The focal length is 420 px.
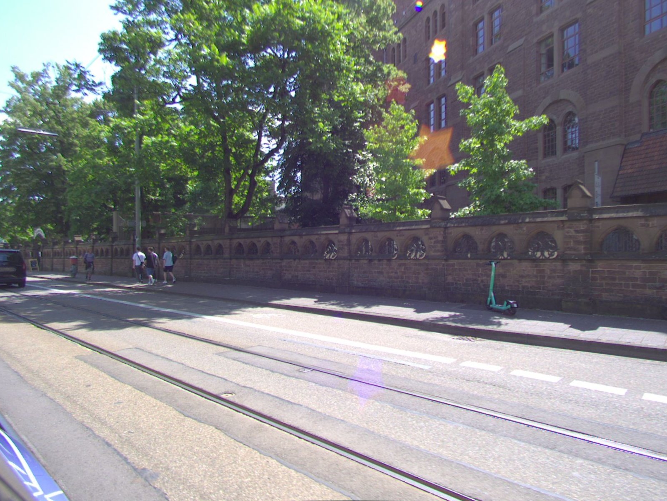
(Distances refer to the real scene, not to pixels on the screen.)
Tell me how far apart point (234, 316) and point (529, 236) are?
24.7ft

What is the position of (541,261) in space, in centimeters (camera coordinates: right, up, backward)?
(486, -26, -952)

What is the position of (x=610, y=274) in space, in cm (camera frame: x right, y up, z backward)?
(587, -50, -858)

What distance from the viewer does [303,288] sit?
1515 cm

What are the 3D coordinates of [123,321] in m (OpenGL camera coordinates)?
(-4.98, -1.63, -10.10)

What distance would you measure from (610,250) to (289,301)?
8.59 meters

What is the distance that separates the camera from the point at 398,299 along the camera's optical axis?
11887mm

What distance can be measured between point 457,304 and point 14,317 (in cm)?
1139

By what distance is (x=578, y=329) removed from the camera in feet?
23.9

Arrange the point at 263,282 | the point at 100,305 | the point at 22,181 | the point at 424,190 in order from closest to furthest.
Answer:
the point at 100,305, the point at 424,190, the point at 263,282, the point at 22,181

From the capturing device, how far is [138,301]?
49.6 feet

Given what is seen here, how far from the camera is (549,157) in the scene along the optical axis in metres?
21.0

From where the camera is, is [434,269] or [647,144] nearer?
[434,269]

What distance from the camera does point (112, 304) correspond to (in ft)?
46.0

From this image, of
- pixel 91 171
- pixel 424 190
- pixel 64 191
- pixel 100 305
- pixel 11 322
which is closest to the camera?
pixel 11 322

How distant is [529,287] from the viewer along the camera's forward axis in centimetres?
973

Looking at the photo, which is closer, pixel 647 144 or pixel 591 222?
pixel 591 222

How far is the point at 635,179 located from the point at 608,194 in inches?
58.7

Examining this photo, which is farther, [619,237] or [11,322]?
[11,322]

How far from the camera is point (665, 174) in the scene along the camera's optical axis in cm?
1516

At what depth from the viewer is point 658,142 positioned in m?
15.9

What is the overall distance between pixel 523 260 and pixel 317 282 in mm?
7141

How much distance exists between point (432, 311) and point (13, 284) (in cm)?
1856
